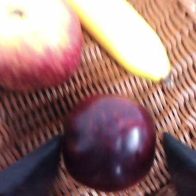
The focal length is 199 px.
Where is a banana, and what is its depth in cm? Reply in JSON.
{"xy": [118, 34], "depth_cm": 14.8}
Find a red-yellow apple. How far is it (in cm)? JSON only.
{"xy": [24, 34], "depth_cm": 11.0}
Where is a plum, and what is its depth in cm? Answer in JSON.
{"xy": [109, 142], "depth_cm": 9.9}
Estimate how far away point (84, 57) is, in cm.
17.9
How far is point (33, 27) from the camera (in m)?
0.111
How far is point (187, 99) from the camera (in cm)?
16.4
